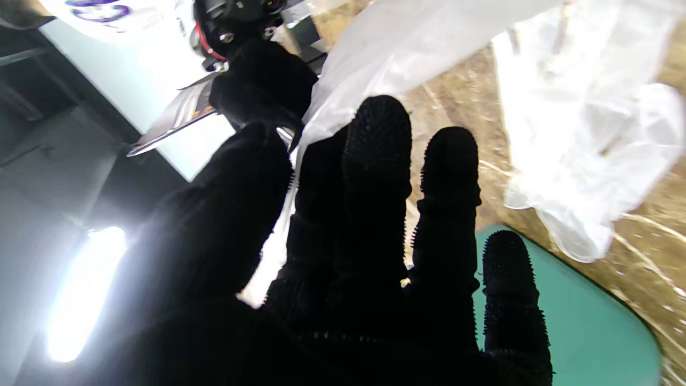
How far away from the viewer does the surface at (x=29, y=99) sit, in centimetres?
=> 271.9cm
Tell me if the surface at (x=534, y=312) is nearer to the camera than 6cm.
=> no
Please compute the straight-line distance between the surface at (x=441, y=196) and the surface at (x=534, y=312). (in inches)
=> 2.4in
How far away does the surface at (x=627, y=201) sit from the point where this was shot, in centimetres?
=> 20.7cm
